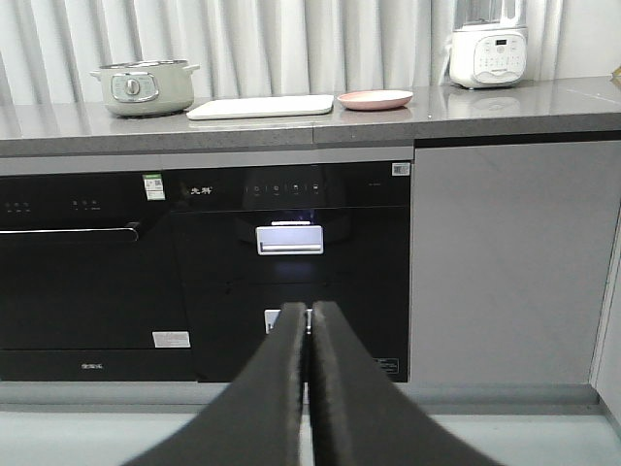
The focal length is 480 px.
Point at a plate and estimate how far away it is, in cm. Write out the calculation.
Location: (350, 101)
Endpoints: (339, 100), (408, 100)
Apparent size = 408 − 339 = 69 px
Physical size ≈ 18.8 cm
Distance = focal length × physical size / apparent size = 480 × 18.8 / 69 = 130.8 cm
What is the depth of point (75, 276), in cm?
127.1
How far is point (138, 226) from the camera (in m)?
1.205
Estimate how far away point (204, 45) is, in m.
1.657
